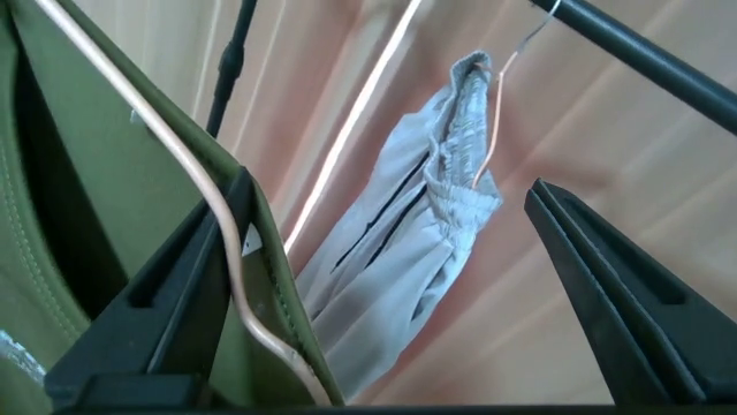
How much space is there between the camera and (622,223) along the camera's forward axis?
1.546ft

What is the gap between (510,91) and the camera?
463 mm
